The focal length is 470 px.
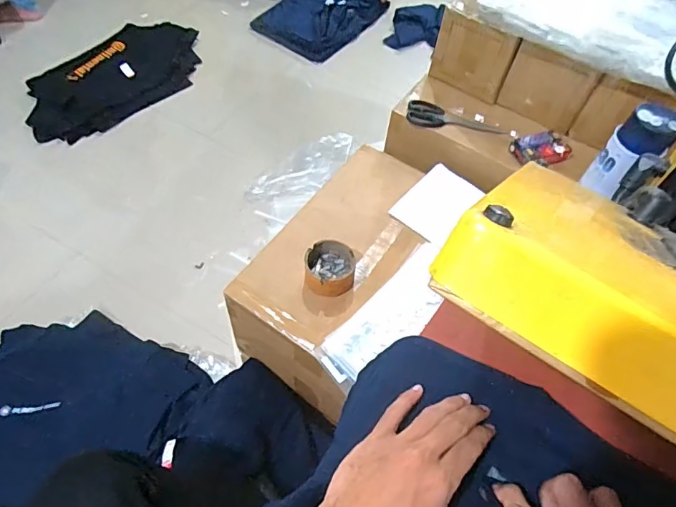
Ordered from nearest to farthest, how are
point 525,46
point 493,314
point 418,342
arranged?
point 493,314
point 418,342
point 525,46

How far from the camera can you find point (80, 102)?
1.568m

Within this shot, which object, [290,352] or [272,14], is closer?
[290,352]

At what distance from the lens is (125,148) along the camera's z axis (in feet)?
5.369

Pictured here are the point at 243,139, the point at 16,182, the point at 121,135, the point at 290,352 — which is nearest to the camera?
the point at 290,352

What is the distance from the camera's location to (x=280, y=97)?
6.103 ft

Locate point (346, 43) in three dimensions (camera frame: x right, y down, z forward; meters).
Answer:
(0.035, -0.812, 1.854)

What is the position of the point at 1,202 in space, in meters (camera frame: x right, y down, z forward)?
(-1.027, -0.156, 1.429)

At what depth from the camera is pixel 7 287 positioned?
51.42 inches

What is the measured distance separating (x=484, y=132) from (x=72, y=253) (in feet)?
3.780

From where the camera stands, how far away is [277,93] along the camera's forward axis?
1.859m

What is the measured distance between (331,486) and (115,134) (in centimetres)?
156.3

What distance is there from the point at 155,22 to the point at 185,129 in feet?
1.341

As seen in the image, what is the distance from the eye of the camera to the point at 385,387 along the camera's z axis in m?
0.476

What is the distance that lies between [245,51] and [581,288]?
6.239 feet

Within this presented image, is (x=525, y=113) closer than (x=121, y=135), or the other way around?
(x=525, y=113)

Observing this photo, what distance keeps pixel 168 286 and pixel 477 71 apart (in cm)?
97.5

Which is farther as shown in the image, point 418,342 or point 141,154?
point 141,154

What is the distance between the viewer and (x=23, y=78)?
1.553 metres

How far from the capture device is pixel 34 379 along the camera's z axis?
47.11 inches

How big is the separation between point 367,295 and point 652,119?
0.445 metres

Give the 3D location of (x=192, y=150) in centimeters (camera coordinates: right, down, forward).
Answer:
(-54.2, -38.1, 176.1)

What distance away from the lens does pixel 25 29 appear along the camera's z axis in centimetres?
163.4
